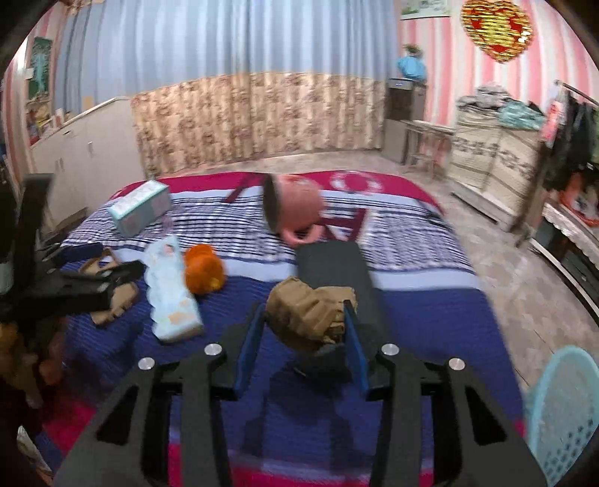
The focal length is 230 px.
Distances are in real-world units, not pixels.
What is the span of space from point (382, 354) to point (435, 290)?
0.609ft

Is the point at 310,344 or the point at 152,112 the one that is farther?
the point at 152,112

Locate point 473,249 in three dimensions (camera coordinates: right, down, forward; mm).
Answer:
(1039, 23, 1107)

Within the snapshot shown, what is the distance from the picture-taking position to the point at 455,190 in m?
1.643

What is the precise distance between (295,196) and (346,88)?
260.0cm

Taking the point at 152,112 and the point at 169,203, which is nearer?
the point at 169,203

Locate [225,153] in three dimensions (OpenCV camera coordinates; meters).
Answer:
(-0.778, -0.952, 2.167)

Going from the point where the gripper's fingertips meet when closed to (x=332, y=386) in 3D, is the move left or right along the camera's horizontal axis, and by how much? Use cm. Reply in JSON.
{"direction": "right", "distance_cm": 2.3}

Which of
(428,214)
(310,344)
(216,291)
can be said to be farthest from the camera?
(428,214)

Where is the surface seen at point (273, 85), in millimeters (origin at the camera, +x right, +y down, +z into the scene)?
(-269, -1624, 1917)

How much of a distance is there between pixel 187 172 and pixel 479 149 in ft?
8.727

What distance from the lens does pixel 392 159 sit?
2.473 meters

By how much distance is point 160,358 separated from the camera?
0.528 ft

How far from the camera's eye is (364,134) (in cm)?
254.9

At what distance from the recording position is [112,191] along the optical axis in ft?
4.638

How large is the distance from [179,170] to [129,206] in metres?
2.140

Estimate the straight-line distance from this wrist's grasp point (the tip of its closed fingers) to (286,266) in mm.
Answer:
130

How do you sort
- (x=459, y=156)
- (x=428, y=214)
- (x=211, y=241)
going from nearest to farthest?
(x=211, y=241) < (x=428, y=214) < (x=459, y=156)

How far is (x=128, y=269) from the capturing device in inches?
6.43

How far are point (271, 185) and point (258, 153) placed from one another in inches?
88.94

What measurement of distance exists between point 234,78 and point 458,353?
244.9cm

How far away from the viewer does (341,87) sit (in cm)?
212.9

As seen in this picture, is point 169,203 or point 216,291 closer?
point 216,291

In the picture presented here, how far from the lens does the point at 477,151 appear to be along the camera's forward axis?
130.6cm

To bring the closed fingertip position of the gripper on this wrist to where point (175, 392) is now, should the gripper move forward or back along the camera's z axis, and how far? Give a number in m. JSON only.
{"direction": "back", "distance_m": 0.070}

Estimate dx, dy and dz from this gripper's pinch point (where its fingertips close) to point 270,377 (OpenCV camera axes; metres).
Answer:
(-0.024, 0.066, 0.028)

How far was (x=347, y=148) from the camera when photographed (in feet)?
8.612
